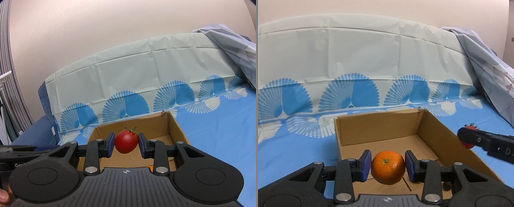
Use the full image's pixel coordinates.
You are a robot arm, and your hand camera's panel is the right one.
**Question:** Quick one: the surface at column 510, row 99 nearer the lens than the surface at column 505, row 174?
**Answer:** no

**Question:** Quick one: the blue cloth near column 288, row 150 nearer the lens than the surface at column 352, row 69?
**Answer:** yes

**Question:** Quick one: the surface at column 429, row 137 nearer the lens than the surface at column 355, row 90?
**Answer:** yes

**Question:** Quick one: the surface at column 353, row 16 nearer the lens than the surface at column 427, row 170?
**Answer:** no

